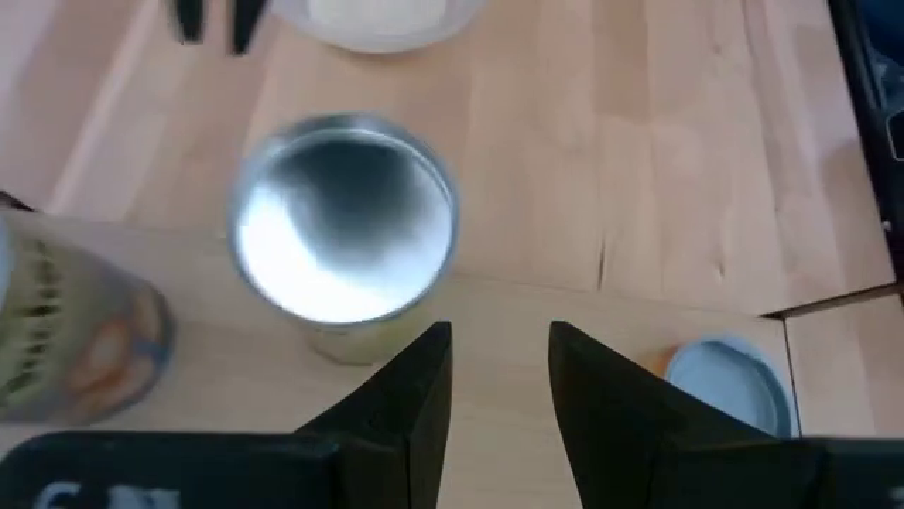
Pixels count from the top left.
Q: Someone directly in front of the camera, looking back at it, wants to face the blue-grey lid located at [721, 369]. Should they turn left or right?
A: left
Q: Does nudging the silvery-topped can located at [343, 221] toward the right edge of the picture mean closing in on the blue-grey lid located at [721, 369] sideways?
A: yes
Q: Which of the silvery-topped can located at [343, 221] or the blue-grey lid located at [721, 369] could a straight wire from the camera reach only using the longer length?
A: the blue-grey lid
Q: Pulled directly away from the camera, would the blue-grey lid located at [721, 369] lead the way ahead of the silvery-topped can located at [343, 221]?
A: yes
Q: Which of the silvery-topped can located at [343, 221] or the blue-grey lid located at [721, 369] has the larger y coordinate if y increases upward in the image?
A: the silvery-topped can
